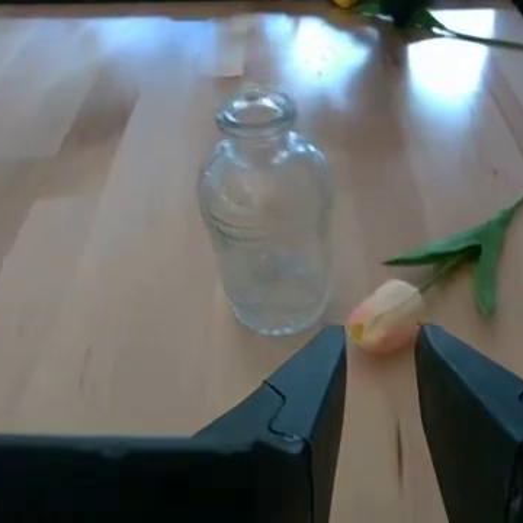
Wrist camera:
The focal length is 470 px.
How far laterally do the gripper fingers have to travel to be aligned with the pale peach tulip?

About 1.7 centimetres to the right, I think.

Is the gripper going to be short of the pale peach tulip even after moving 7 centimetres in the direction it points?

Yes

